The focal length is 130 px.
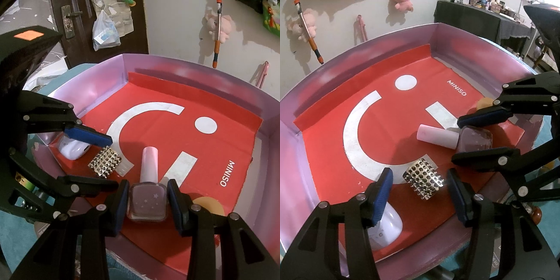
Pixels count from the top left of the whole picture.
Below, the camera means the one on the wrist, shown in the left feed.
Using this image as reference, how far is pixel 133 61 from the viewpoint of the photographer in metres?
0.229

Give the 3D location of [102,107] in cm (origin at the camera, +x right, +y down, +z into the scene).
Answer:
(-6.7, -5.9, 22.6)

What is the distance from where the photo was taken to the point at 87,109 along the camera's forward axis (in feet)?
0.748

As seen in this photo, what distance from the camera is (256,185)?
10.5 cm

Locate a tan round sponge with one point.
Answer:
[208,206]

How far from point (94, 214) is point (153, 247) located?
0.219 ft

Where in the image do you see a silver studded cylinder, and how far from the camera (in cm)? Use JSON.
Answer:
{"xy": [105, 165], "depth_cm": 12.8}

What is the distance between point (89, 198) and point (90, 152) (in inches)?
2.44

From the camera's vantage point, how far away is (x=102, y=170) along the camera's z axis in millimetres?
126

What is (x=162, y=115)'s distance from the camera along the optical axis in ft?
0.629

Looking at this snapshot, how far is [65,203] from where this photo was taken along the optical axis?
80 mm

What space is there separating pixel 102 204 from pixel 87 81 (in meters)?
0.209

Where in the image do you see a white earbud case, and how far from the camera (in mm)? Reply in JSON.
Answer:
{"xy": [72, 149], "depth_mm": 144}

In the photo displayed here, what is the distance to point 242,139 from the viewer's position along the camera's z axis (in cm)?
14.0

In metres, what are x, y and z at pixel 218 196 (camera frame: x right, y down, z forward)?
(0.079, 0.056, 0.108)

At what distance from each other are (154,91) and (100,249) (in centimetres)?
23.8

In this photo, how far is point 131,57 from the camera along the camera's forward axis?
0.735 ft

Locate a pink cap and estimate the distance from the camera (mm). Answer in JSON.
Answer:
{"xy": [149, 165], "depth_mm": 127}

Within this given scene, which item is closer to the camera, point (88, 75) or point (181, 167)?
point (181, 167)

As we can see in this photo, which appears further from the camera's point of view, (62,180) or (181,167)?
(181,167)
